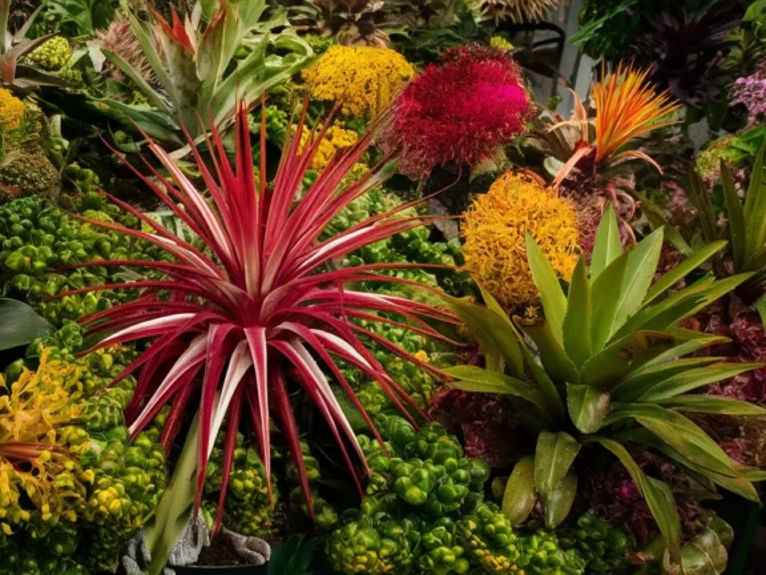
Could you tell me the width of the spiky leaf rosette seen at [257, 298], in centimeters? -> around 41.6 centimeters
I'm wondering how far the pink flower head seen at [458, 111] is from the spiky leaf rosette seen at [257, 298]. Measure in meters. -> around 0.465 meters
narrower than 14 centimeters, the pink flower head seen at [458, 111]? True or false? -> false
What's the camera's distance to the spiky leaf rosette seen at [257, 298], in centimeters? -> around 111.4 centimeters
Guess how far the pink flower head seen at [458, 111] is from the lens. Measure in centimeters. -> around 139.2 centimeters
